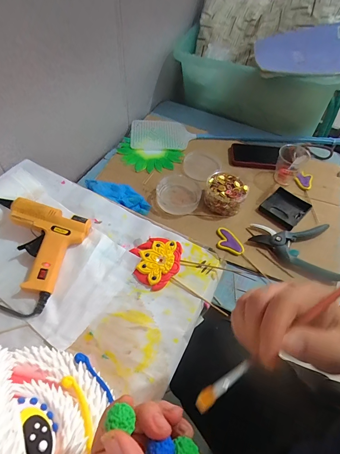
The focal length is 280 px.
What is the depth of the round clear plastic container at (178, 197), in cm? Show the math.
Edges: (155, 194), (201, 194)
Real span: about 11.0 cm
Span in pixels = 201 - 155 = 46 px
Distance = focal length * real span / span in pixels = 280 * 11.0 / 46 = 67.0 cm
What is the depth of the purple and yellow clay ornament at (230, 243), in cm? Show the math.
Edges: (218, 228), (242, 254)
Real span: about 7.8 cm
Span in pixels = sqrt((242 - 218)^2 + (254 - 228)^2) = 35 px
Distance = focal length * real span / span in pixels = 280 * 7.8 / 35 = 62.4 cm
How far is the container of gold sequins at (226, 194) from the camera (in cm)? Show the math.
Edges: (233, 175), (214, 214)
Real span: about 10.3 cm
Span in pixels = sqrt((233 - 214)^2 + (214 - 175)^2) = 43 px
Distance = focal length * real span / span in pixels = 280 * 10.3 / 43 = 67.1 cm
